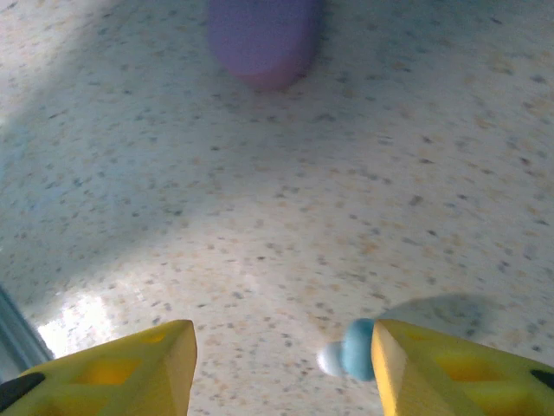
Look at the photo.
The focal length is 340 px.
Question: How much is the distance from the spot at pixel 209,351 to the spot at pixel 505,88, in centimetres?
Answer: 15.5 cm.

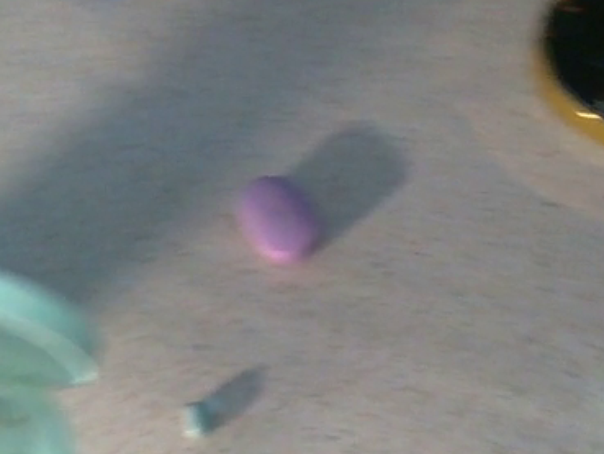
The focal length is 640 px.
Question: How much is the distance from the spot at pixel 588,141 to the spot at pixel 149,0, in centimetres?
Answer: 35.3 cm.

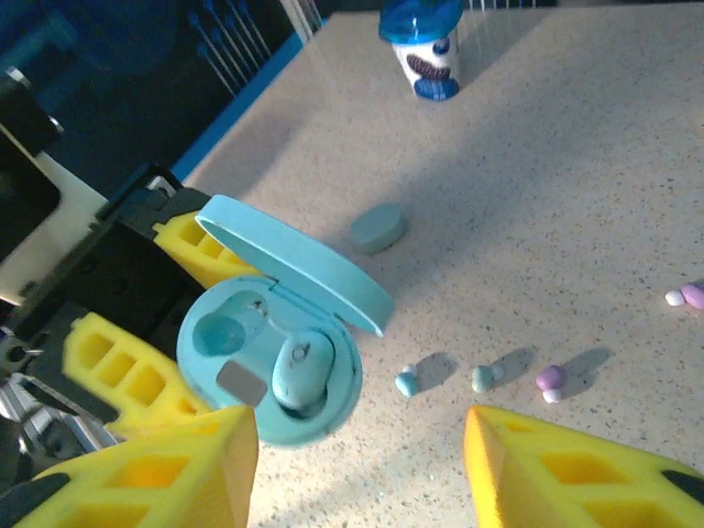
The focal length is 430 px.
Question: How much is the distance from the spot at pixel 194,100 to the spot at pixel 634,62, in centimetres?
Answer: 63.1 cm.

